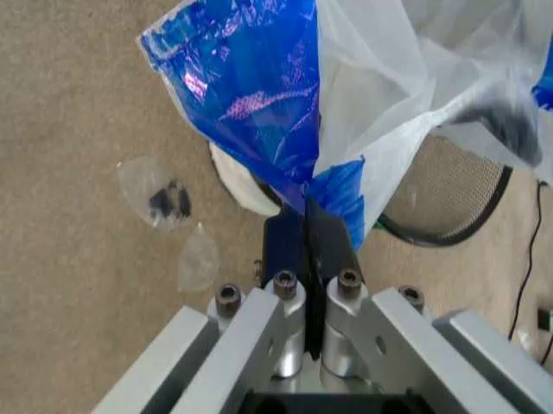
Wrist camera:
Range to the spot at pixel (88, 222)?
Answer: 39.2 cm
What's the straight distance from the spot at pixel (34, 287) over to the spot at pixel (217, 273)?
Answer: 24.6 cm
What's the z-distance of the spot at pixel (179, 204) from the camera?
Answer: 44.7 cm
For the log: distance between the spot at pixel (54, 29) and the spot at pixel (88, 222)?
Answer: 20.2 cm
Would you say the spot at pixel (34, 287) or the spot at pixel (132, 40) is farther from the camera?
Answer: the spot at pixel (132, 40)
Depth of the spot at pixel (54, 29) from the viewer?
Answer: 37.8 cm
